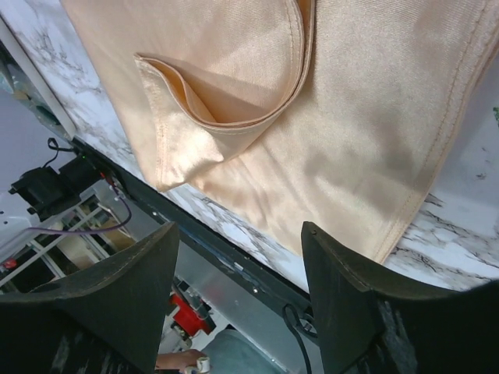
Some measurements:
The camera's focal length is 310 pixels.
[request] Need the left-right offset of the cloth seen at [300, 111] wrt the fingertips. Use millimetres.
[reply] 33 millimetres right
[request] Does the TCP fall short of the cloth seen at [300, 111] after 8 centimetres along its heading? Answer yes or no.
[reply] no
